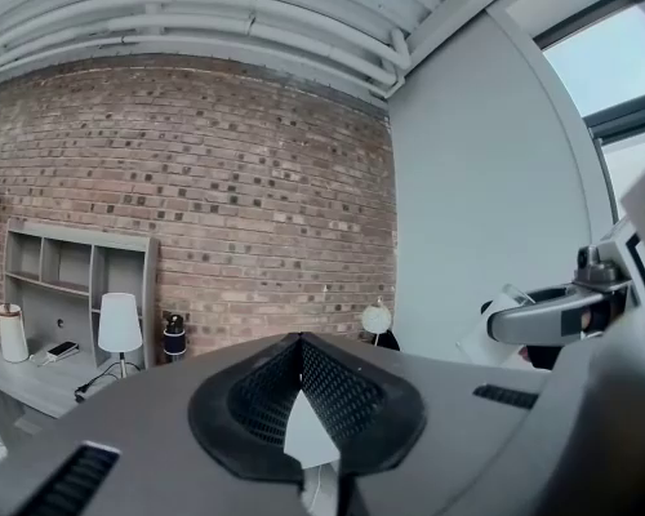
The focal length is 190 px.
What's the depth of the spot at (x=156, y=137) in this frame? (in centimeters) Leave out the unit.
65.3

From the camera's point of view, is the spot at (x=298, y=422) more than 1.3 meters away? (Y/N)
N

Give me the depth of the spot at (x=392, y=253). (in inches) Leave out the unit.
50.6

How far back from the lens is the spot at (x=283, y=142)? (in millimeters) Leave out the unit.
951

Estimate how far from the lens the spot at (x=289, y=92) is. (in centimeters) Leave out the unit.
96.7

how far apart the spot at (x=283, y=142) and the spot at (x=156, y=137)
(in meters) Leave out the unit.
0.673

